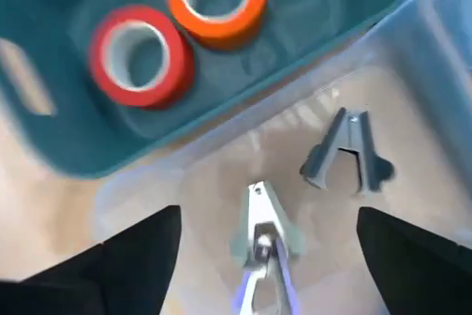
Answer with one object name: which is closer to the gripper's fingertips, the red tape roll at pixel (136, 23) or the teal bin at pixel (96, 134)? teal bin
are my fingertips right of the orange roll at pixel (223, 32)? yep
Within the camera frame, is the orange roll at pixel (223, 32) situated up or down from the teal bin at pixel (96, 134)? up
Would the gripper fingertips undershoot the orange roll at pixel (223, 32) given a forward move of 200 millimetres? nope
